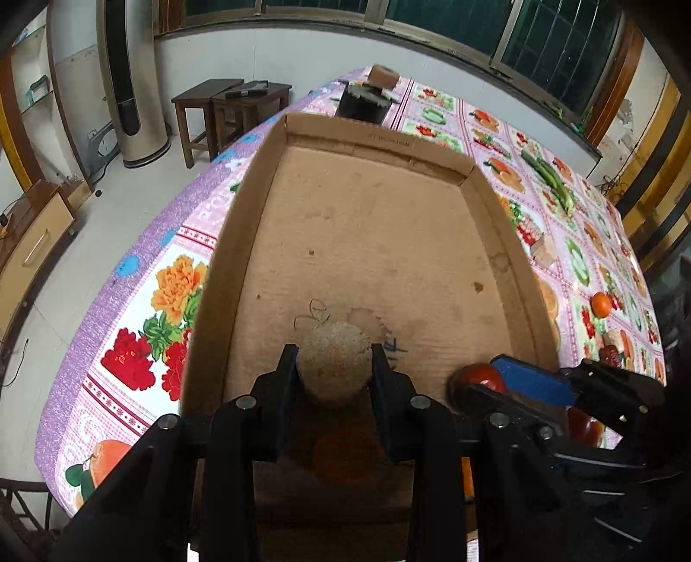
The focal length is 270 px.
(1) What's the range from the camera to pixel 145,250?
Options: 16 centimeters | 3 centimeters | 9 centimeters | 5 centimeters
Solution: 16 centimeters
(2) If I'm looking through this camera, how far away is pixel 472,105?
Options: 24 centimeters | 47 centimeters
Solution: 47 centimeters
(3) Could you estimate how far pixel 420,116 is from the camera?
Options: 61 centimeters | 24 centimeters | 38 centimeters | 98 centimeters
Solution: 38 centimeters
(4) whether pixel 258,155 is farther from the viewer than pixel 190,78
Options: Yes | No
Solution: No
